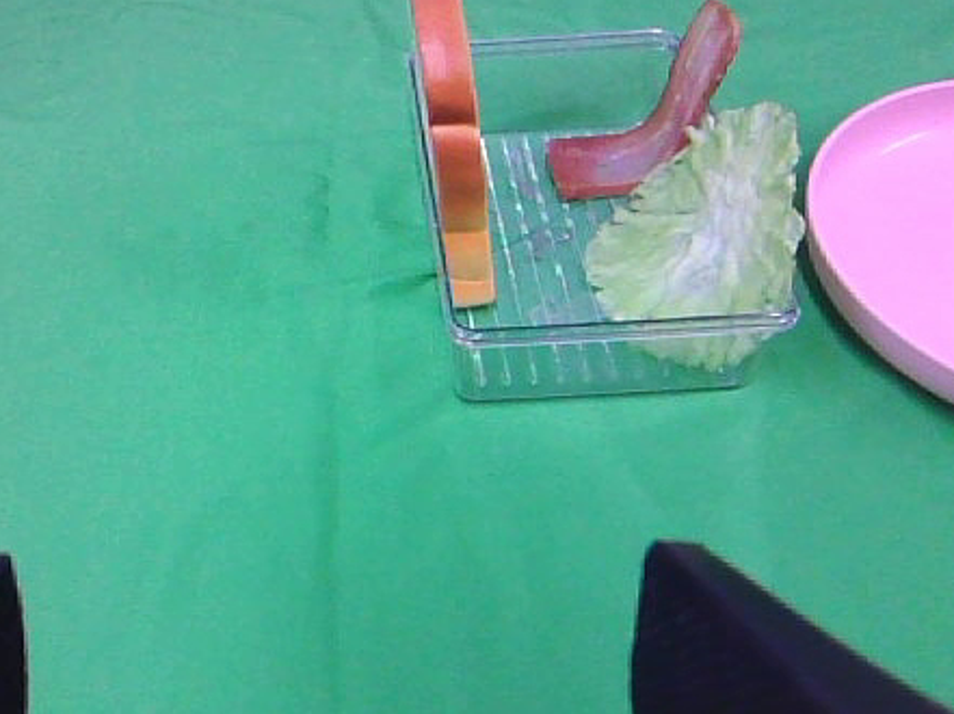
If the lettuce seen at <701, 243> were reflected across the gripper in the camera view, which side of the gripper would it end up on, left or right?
Left
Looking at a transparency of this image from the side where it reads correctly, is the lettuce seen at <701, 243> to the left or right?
Right
